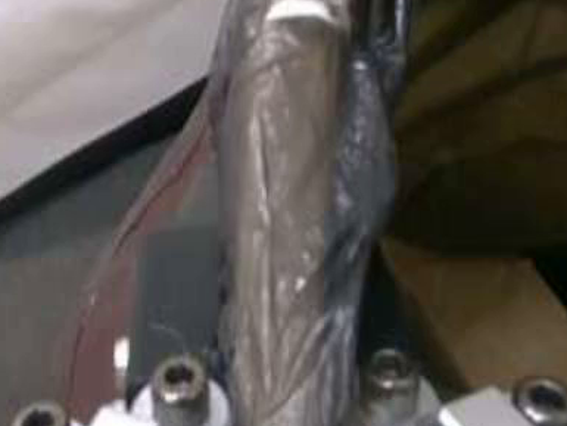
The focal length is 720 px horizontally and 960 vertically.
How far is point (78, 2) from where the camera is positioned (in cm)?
30.9

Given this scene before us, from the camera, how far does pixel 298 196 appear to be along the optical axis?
0.105 meters

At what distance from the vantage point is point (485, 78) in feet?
0.843

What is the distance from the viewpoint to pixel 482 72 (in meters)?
0.253

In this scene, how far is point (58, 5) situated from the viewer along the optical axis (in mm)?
303

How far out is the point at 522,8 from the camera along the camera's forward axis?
223 millimetres

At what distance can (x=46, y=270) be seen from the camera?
0.445 meters

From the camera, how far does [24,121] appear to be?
1.090 ft

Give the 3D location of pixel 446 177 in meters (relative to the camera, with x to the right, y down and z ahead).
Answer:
(0.062, -0.011, 0.291)

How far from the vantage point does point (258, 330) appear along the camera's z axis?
0.329 feet
